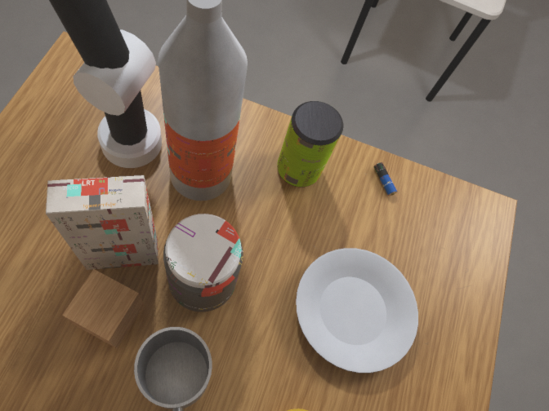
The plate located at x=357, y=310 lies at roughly 61.4 centimeters from the camera.
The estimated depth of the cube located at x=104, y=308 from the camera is 51.1 centimeters.
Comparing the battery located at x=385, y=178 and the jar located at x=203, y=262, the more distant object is the battery.
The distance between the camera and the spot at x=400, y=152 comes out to 183.3 centimeters.
